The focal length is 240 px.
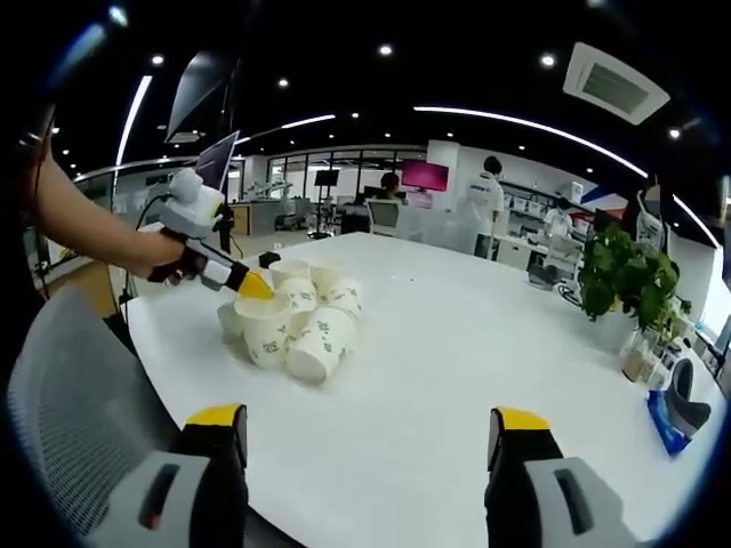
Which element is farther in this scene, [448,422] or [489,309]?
[489,309]

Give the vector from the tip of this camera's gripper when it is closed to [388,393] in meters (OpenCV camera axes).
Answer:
(0.016, 0.064, 0.142)

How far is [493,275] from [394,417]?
77.2 cm

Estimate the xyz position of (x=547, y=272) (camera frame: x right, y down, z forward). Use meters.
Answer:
(0.696, -0.081, 0.730)

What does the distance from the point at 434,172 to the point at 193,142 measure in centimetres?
511.6

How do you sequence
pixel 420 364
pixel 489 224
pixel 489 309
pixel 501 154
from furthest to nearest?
pixel 501 154, pixel 489 224, pixel 489 309, pixel 420 364

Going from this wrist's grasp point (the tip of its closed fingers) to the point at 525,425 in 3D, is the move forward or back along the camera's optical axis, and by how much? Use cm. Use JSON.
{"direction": "back", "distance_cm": 5.5}

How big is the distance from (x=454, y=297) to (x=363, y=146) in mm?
5533

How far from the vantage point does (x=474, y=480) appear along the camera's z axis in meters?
0.157

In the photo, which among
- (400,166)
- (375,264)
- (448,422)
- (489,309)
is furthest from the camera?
(400,166)

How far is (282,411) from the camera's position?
0.226 meters

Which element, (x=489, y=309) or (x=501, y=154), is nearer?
(x=489, y=309)

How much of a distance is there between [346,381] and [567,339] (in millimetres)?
504

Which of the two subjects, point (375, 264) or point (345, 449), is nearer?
point (345, 449)

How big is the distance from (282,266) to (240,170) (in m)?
5.976

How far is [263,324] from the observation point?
255 millimetres

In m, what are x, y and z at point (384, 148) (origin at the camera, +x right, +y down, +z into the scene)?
(0.428, -3.366, 4.883)

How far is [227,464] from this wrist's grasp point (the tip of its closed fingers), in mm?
93

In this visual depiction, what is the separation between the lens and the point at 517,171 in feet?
12.575

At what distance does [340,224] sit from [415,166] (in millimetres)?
2187

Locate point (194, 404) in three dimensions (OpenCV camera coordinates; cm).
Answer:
(-19.5, 12.7, 20.1)

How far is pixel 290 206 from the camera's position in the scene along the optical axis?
4928mm

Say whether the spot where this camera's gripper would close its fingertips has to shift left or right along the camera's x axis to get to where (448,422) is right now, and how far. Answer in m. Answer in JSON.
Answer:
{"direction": "right", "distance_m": 0.080}

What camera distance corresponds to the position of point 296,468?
16.6cm

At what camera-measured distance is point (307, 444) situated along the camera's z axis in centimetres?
19.2

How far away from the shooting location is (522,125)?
2.800 m

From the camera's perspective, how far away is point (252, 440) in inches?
7.24
